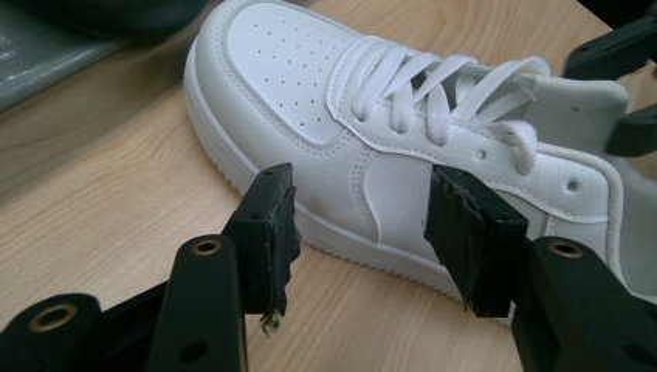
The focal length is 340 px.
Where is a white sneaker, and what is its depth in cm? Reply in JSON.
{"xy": [310, 96], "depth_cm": 14.6}
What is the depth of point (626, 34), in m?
0.143
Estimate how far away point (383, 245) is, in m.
0.157
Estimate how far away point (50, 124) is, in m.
0.164
